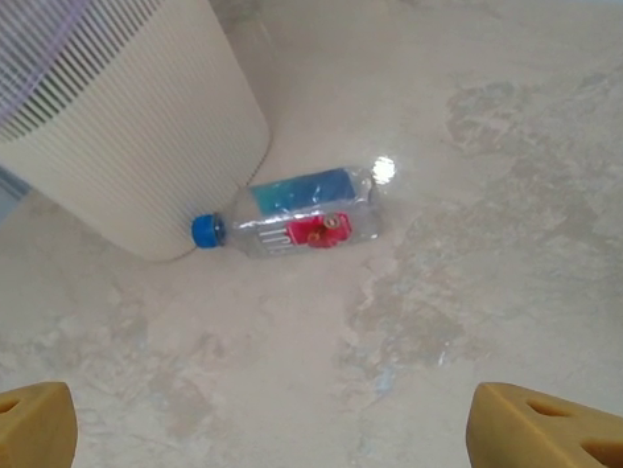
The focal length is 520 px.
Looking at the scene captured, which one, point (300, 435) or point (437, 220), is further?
point (437, 220)

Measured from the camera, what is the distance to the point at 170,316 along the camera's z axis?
47.0 cm

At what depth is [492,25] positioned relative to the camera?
0.521m

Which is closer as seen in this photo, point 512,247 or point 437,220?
point 512,247

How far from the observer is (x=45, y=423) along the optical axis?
8.2cm

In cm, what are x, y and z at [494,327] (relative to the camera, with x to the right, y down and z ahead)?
(12.4, 6.3, 36.9)

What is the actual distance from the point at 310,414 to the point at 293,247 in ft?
0.437

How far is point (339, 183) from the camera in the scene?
0.437 m

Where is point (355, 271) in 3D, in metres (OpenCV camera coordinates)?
(0.035, 0.030, 0.428)

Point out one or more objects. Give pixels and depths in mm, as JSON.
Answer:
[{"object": "blue-capped bottle", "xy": [297, 216], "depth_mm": 422}]

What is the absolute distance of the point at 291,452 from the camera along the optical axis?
370 millimetres

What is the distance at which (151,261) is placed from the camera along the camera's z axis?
0.511 m

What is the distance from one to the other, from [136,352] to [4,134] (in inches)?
8.72

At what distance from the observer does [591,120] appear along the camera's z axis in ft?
1.402

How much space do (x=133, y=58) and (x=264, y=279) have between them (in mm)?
209

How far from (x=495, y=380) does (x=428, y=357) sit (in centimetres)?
4.5

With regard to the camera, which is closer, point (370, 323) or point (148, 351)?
point (370, 323)

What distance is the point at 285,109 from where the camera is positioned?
0.565 metres
